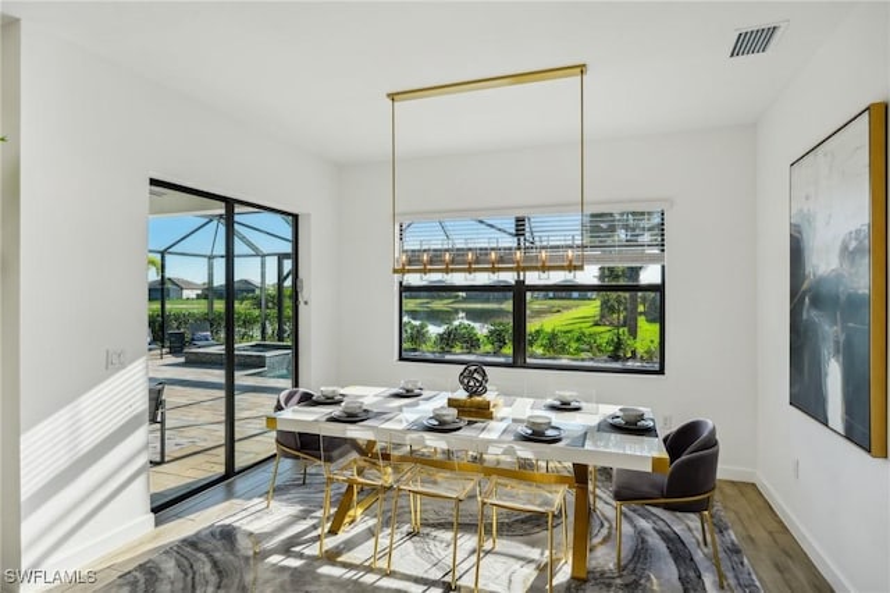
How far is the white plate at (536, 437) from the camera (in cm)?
253.3
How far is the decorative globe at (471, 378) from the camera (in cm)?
310.0
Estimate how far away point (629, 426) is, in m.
2.717
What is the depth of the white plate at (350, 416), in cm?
289.5
